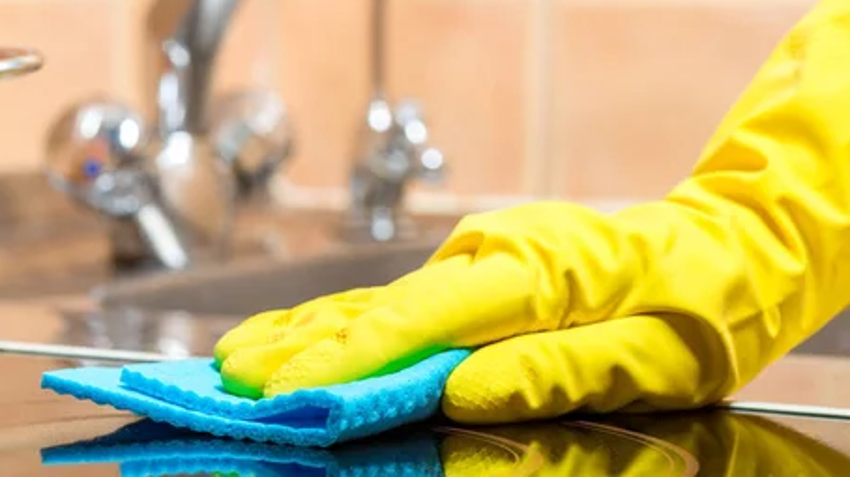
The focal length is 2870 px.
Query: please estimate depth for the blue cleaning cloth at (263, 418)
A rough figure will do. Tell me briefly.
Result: Roughly 102 cm.
